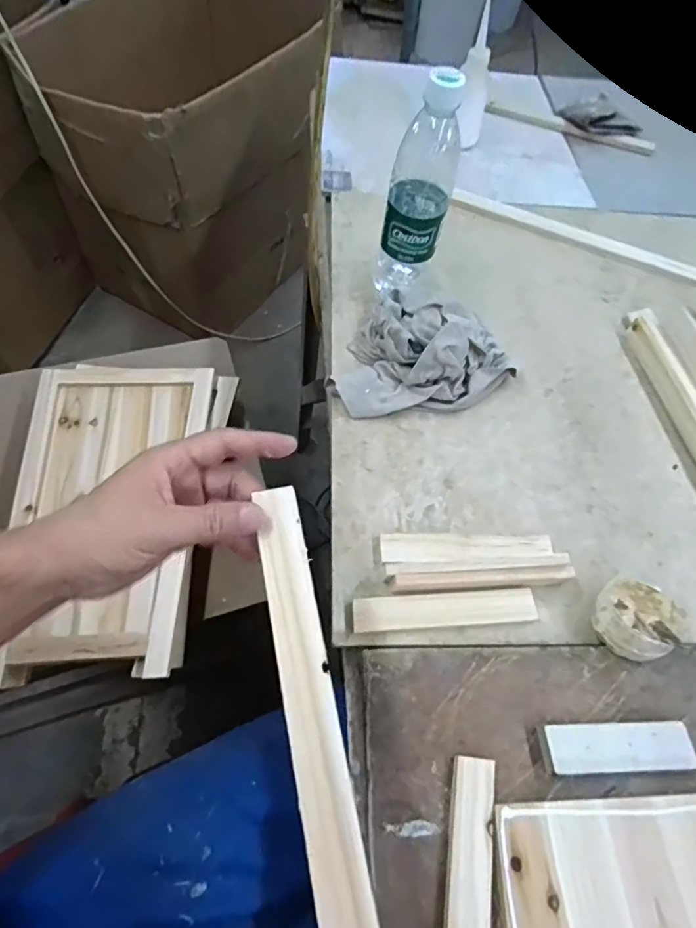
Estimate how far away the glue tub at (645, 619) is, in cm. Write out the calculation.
Edges: (591, 619), (686, 619)
Real size ≈ 8.1 cm
Size in the image = 686 − 591 = 95 px
Focal length ≈ 510 px
Distance from the camera = focal length × real size ÷ size in the image = 510 × 8.1 ÷ 95 = 43.5 cm
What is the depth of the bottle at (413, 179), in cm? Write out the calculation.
Edges: (443, 66), (400, 288)
Real size ≈ 23.1 cm
Size in the image = √((443 − 400)² + (288 − 66)²) = 226 px
Distance from the camera = focal length × real size ÷ size in the image = 510 × 23.1 ÷ 226 = 52.1 cm
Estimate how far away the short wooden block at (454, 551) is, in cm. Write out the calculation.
Edges: (376, 549), (552, 545)
Real size ≈ 15.8 cm
Size in the image = √((552 − 376)² + (549 − 545)²) = 176 px
Distance from the camera = focal length × real size ÷ size in the image = 510 × 15.8 ÷ 176 = 45.8 cm
